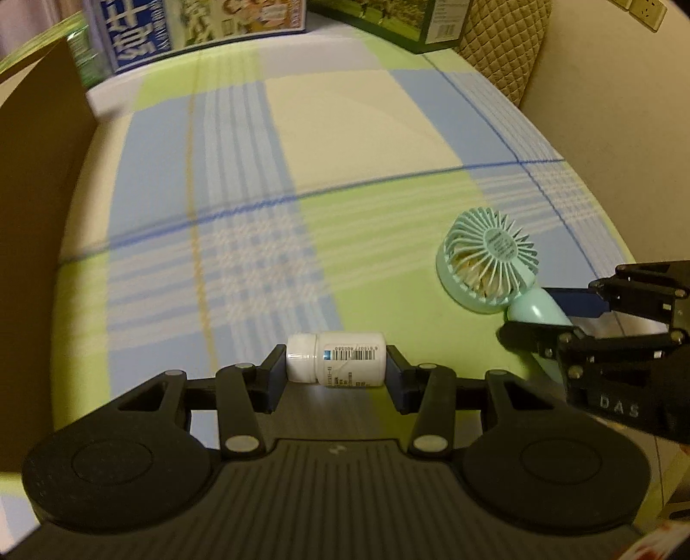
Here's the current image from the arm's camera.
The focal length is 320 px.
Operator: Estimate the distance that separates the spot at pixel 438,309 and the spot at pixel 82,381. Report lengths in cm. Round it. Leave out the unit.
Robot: 23
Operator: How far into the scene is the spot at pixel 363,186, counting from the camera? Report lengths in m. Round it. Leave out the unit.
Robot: 0.23
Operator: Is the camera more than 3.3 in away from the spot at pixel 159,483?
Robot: no
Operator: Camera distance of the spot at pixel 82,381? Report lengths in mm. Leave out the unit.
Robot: 146
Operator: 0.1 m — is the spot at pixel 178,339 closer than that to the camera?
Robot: no
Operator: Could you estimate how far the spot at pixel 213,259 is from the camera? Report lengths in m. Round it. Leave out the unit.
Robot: 0.19
